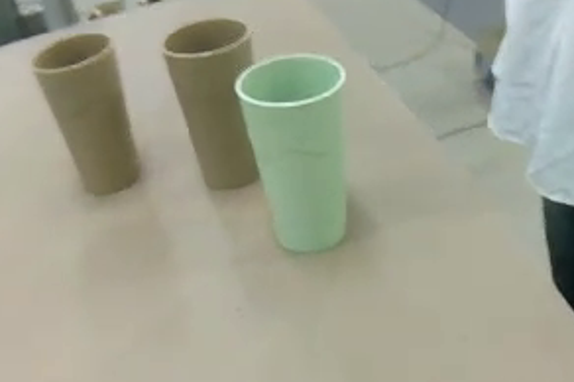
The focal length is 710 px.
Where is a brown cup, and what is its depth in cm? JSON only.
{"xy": [79, 77], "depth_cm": 65.7}
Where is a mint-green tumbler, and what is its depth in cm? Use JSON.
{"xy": [280, 117], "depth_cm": 53.5}
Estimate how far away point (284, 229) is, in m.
0.633
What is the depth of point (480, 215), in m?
0.646
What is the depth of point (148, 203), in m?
0.742
